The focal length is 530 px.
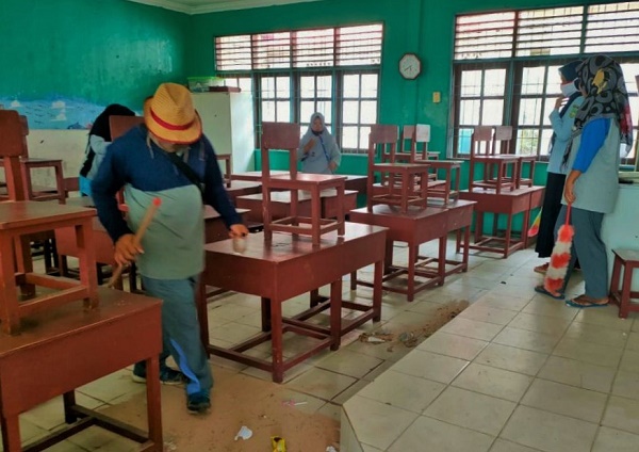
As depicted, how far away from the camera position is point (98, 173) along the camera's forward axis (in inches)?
85.5

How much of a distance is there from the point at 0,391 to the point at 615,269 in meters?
3.57

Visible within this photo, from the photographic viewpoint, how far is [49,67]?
6.69 metres

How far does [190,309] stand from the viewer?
7.75ft

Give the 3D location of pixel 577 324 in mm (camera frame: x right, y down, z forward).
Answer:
(1573, 600, 3211)

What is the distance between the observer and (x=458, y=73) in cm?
670

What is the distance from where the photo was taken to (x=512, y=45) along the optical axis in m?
6.29

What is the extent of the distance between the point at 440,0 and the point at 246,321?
16.2 ft

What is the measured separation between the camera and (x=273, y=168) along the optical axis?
816 centimetres

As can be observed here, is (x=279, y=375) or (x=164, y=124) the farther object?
(x=279, y=375)

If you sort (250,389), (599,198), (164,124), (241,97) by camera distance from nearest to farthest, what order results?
(164,124), (250,389), (599,198), (241,97)

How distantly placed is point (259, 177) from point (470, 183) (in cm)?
231

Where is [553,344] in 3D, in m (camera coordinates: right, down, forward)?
(1.29, 0.66, 2.91)

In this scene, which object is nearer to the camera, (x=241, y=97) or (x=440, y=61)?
(x=440, y=61)

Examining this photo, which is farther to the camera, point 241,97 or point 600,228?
point 241,97

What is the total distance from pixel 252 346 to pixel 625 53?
515 centimetres

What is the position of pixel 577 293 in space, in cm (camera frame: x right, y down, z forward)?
(189, 49, 385)

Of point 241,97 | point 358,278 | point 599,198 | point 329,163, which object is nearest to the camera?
point 599,198

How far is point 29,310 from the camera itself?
1663mm

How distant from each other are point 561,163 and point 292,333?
7.94 ft

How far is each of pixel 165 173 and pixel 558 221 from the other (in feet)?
9.07

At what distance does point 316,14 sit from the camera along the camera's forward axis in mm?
7473

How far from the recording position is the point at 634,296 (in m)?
3.50
